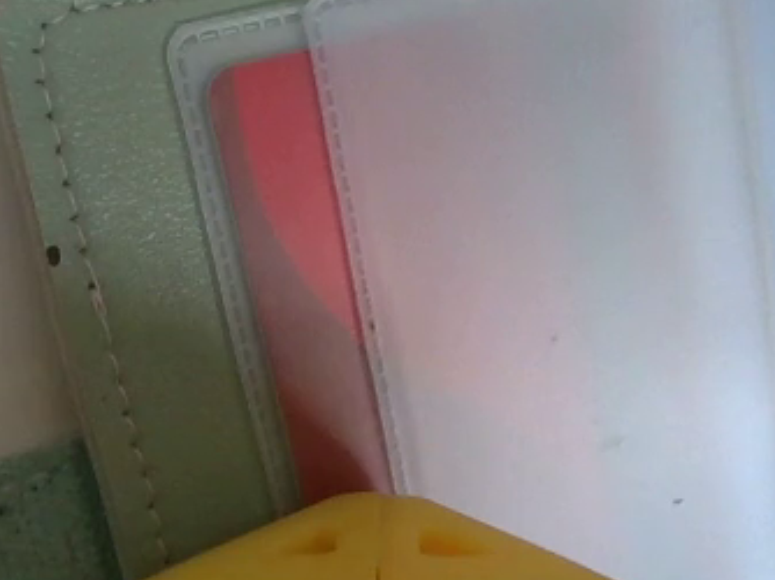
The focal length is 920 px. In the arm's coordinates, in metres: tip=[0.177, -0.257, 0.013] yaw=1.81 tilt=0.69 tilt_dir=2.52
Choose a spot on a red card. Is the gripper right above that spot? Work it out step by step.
Red card: pixel (288, 319)
Going straight down, the gripper lands at: (346, 521)
Error right in the picture: about -0.011 m
Error up in the picture: about 0.023 m
Picture right, in the arm's axes = (cos(yaw), sin(yaw)) = (cos(1.81), sin(1.81)) = (-0.237, 0.972)
Picture up, in the arm's axes = (-sin(yaw), cos(yaw)) = (-0.972, -0.237)
Move = error right * picture right + error up * picture up = -0.011 * (-0.237, 0.972) + 0.023 * (-0.972, -0.237) = (-0.020, -0.016) m
New position = tip + move = (0.177, -0.257) + (-0.020, -0.016) = (0.157, -0.273) m
Distance to move = sqrt((-0.020)^2 + (-0.016)^2) = 0.026 m
Lined up (within 0.02 m)? 0.026 >= 0.02, so no
